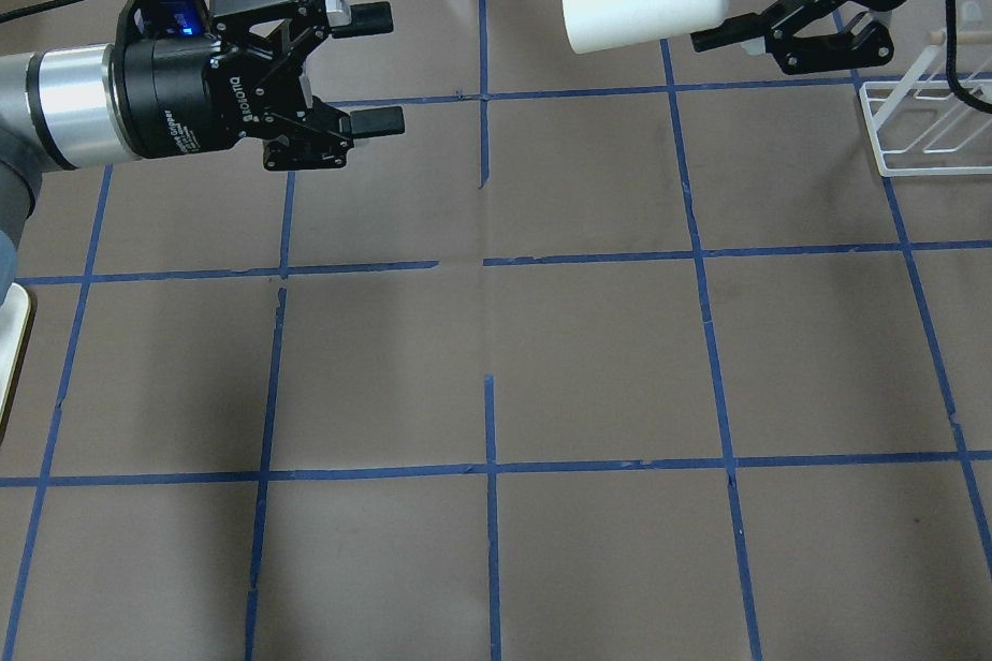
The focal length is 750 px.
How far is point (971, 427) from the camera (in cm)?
77.5
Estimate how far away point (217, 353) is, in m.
0.858
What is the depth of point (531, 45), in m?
1.011
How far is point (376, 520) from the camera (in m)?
0.769
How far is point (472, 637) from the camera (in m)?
0.718
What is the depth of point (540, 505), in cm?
76.8
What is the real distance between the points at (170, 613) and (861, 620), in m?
0.669
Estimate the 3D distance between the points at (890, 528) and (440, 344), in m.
0.491
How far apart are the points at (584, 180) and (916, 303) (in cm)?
39.4
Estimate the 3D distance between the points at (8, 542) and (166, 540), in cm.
17.0
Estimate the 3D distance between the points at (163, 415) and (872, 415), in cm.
76.2
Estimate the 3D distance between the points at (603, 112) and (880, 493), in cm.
53.1
